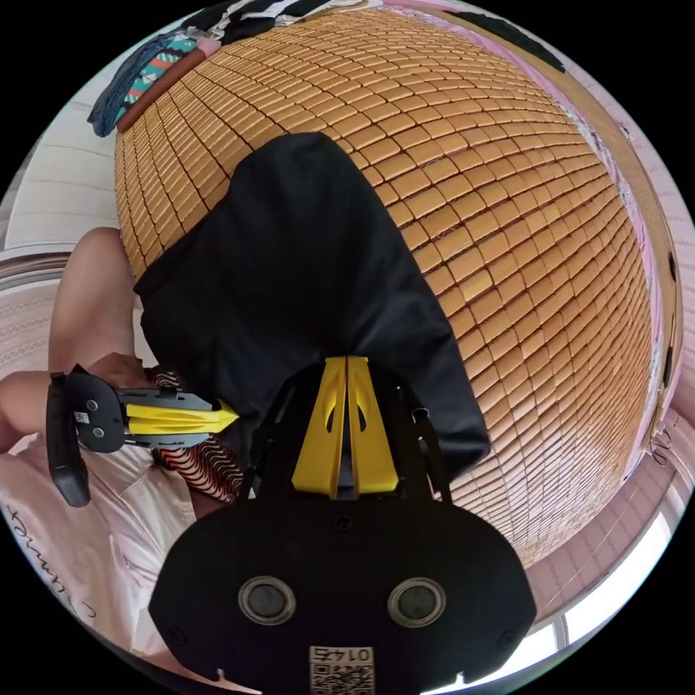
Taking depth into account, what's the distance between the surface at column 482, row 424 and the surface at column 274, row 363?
22.9 cm
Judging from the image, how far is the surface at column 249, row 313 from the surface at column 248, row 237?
7.6 cm
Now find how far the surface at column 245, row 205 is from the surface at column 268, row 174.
3.8 cm
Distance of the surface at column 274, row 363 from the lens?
19.7 cm
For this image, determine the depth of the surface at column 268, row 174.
15.6 cm
